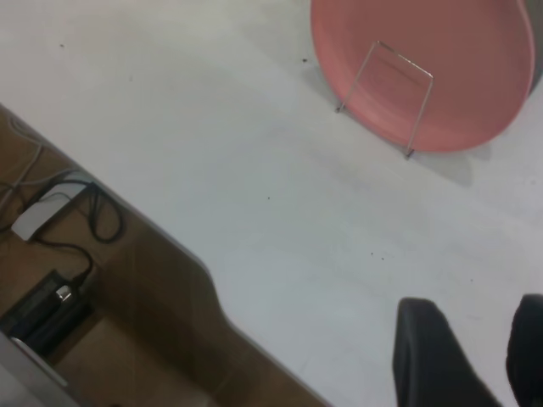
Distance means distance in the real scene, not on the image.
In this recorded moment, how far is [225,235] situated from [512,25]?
278 millimetres

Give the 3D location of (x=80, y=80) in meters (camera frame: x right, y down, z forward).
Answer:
(-0.185, -0.126, 0.517)

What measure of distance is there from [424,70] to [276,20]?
188 mm

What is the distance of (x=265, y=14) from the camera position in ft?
1.878

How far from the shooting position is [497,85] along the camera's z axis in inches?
16.72

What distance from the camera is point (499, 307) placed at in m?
0.434

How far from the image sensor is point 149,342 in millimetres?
1200

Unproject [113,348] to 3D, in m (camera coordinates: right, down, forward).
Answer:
(-0.352, 0.322, 1.192)

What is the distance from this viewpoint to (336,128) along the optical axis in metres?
0.509

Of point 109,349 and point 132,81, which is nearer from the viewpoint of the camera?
point 132,81

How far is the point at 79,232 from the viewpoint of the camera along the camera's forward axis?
1.317m

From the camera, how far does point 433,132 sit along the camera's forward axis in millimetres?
486

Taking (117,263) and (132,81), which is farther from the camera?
(117,263)

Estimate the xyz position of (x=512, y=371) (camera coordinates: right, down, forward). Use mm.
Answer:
(60, 40, 127)

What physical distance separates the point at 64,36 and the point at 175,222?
0.248 metres

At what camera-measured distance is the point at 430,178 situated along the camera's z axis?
19.24 inches

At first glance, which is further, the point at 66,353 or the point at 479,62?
the point at 66,353

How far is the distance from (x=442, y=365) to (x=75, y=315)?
1213 mm

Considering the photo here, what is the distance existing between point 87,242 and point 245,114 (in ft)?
3.024

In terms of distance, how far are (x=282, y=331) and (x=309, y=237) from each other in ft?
0.282

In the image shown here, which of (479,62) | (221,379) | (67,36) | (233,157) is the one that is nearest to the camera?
(479,62)

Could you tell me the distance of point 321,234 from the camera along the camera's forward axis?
455 mm

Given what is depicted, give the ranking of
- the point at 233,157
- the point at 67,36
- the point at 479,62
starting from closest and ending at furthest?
the point at 479,62, the point at 233,157, the point at 67,36
